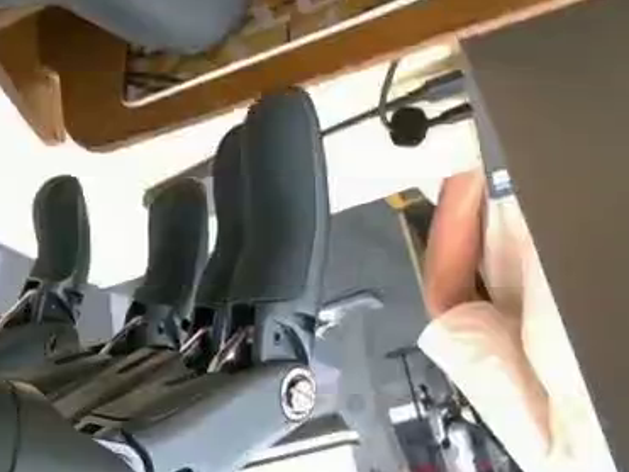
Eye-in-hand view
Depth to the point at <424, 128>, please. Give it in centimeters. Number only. 45.5
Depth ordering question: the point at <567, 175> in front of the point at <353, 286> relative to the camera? yes
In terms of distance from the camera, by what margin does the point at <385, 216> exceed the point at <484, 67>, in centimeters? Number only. 238.1
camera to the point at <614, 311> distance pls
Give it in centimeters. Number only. 28.5
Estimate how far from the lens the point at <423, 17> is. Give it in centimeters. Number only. 15.0
